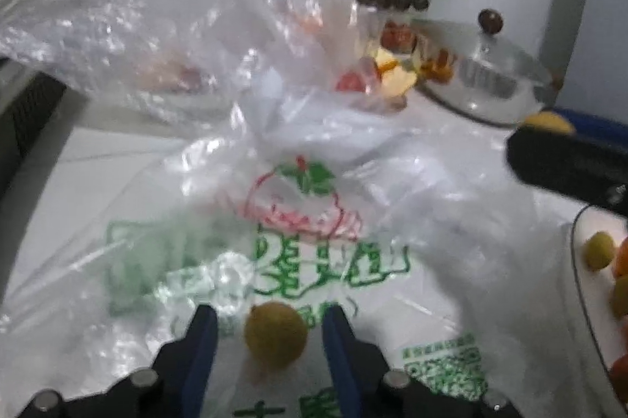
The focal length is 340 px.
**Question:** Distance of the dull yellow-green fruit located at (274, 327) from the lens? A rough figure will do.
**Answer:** 12 cm

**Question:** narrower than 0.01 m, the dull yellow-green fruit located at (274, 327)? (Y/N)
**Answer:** N

